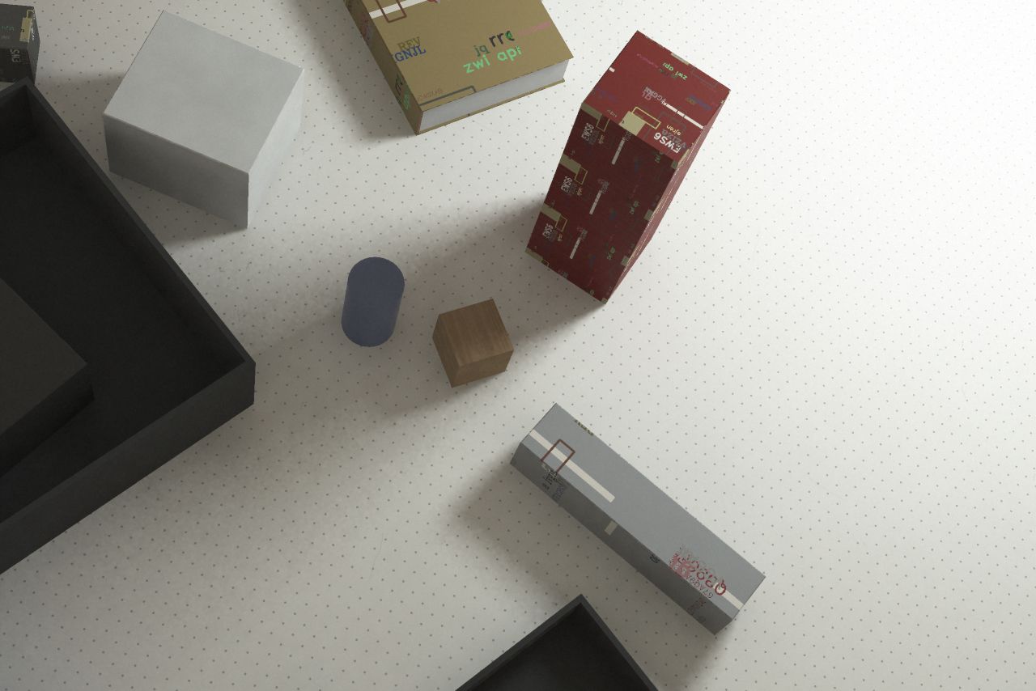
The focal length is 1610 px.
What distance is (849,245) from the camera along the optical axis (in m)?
1.243

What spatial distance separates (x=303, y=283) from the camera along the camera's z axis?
3.789 ft

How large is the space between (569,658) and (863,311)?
357 mm

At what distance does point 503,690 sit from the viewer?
1062mm

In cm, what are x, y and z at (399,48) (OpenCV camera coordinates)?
(-8.8, -22.1, 120.4)

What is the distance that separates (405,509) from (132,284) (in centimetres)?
24.9

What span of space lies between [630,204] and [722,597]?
0.876 ft

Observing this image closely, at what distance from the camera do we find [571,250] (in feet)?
3.782

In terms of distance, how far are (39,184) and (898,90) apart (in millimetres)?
675

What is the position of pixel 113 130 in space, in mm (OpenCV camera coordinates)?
(-277, -147, 1105)

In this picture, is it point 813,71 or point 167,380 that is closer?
point 167,380

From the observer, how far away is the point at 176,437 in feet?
3.474

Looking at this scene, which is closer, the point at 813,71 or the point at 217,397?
the point at 217,397

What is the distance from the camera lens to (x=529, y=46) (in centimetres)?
122.4

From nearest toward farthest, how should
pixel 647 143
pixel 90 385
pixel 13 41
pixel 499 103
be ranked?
pixel 647 143 → pixel 90 385 → pixel 13 41 → pixel 499 103

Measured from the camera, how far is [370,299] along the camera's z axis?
1.085 meters

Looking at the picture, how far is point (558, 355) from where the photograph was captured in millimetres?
1166
